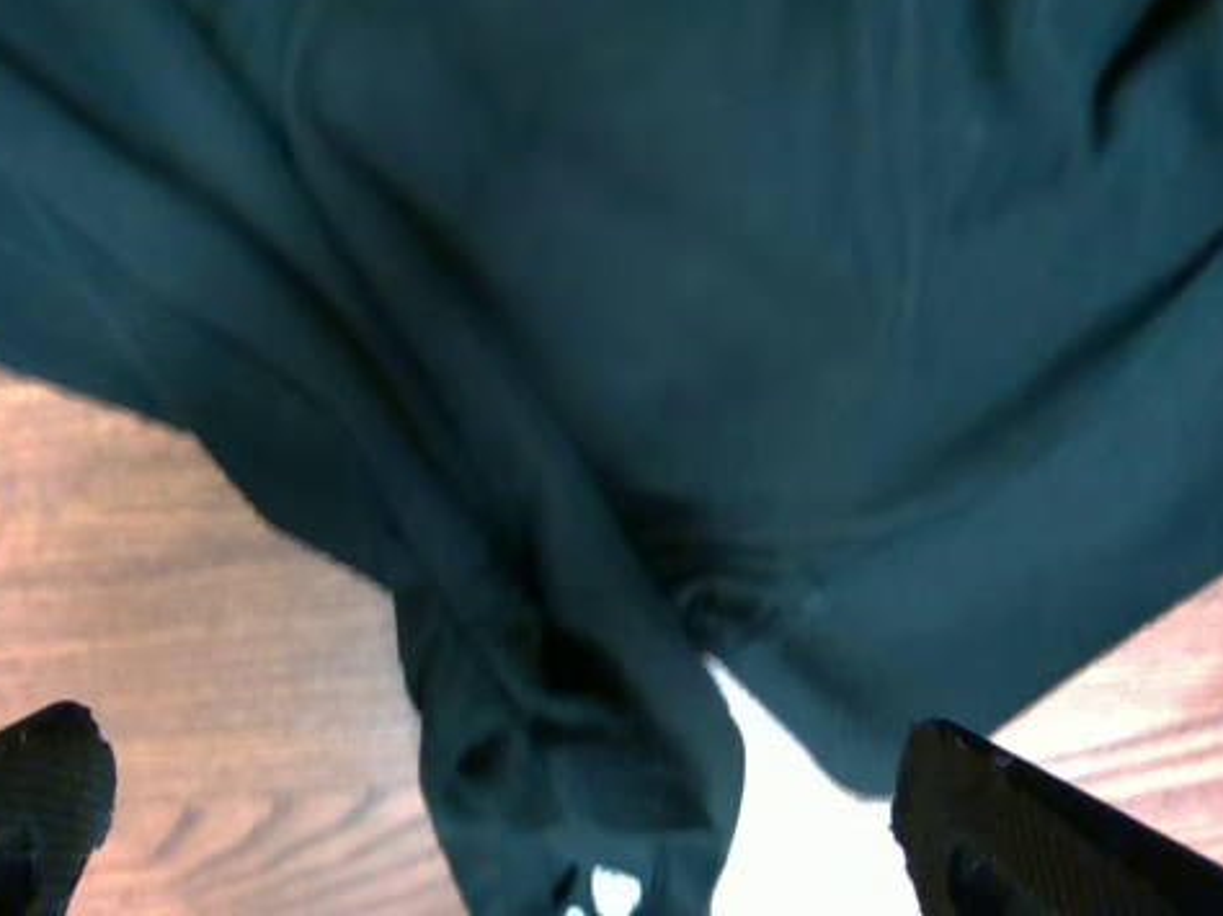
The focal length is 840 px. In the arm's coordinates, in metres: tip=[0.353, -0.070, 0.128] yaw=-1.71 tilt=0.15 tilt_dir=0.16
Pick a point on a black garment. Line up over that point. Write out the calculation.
Black garment: at (739, 321)
Spot straight below the gripper: (523, 427)
Offset right in the image: about 0.055 m
Offset up in the image: about 0.029 m
Image right, in the arm's axes = (cos(yaw), sin(yaw)) = (cos(-1.71), sin(-1.71)) = (-0.139, -0.990)
Image up, in the arm's axes = (-sin(yaw), cos(yaw)) = (0.990, -0.139)
Move = offset right * image right + offset up * image up = 0.055 * (-0.139, -0.990) + 0.029 * (0.990, -0.139) = (0.021, -0.058) m
Target = tip + move = (0.353, -0.070) + (0.021, -0.058) = (0.374, -0.128) m
Length of the move = sqrt(0.021^2 + (-0.058)^2) = 0.062 m
Lined up already (within 0.02 m)? 0.062 >= 0.02, so no
